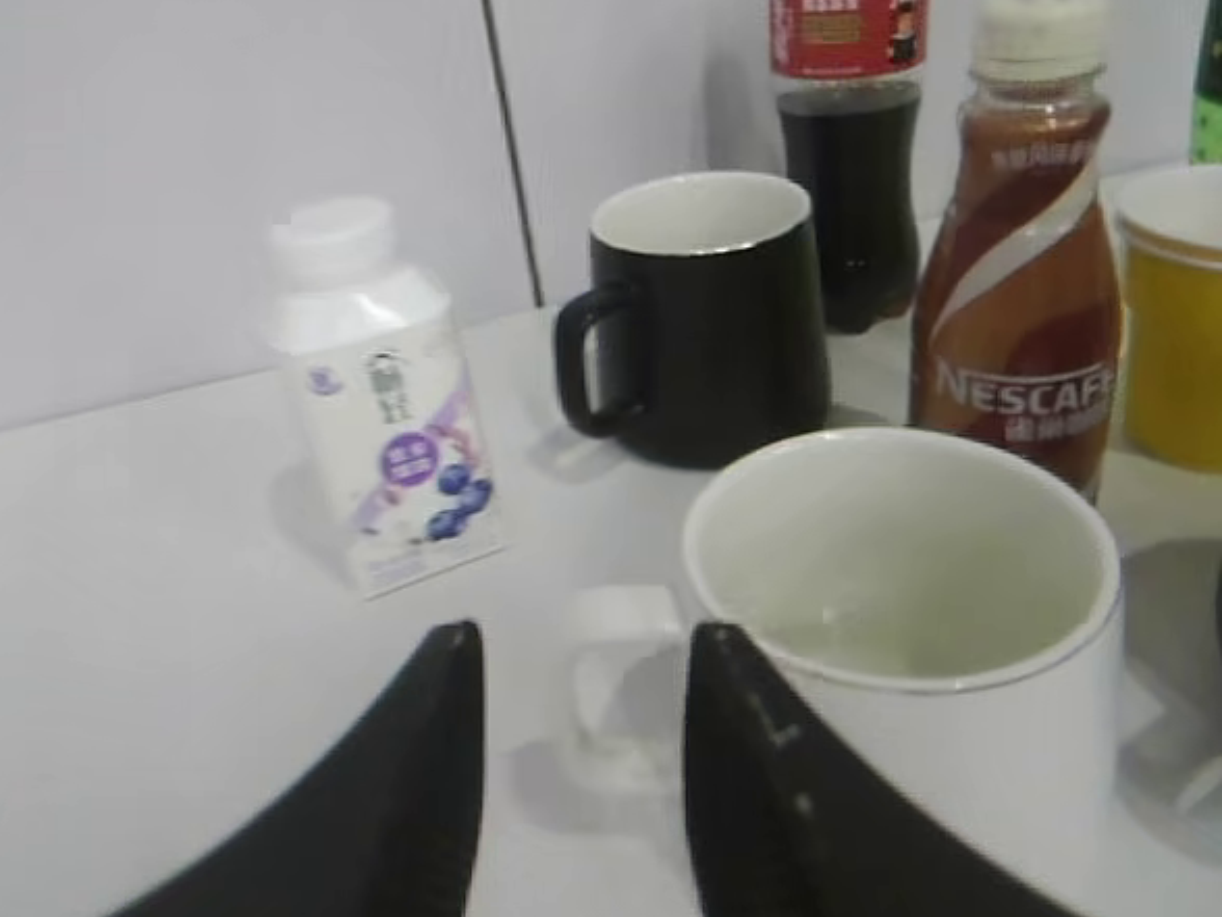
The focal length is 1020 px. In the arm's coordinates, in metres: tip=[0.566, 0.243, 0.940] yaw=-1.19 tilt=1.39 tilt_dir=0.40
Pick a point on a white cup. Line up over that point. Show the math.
White cup: pixel (930, 604)
Going straight down, the gripper lands: below the picture
Error right in the picture ≈ 0.075 m
Error up in the picture ≈ 0.099 m
Picture right, in the arm's axes = (cos(yaw), sin(yaw)) = (cos(-1.19), sin(-1.19)) = (0.372, -0.928)
Picture up, in the arm's axes = (-sin(yaw), cos(yaw)) = (0.928, 0.372)
Move = error right * picture right + error up * picture up = 0.075 * (0.372, -0.928) + 0.099 * (0.928, 0.372) = (0.120, -0.033) m
New position = tip + move = (0.566, 0.243) + (0.120, -0.033) = (0.686, 0.210) m
Distance to move = sqrt(0.120^2 + (-0.033)^2) = 0.124 m
Already lined up (within 0.02 m)? 0.124 >= 0.02, so no
